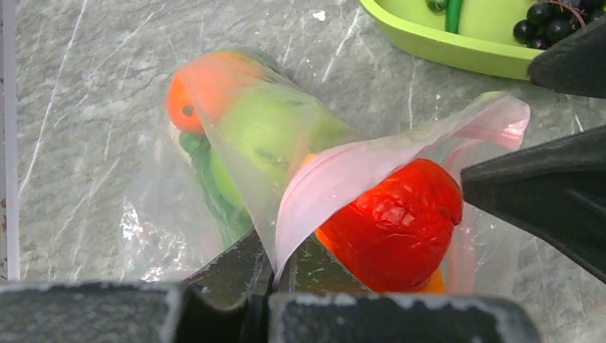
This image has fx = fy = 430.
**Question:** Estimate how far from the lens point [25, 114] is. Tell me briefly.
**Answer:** Depth: 43.7 centimetres.

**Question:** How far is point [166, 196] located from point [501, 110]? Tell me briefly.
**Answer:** Approximately 30.9 centimetres.

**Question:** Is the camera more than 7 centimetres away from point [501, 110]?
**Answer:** yes

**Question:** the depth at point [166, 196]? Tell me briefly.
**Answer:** Looks like 39.0 centimetres.

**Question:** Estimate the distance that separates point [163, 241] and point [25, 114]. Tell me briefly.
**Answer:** Straight line: 20.7 centimetres.

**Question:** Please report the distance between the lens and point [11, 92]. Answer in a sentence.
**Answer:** The camera is 45.7 centimetres from point [11, 92].

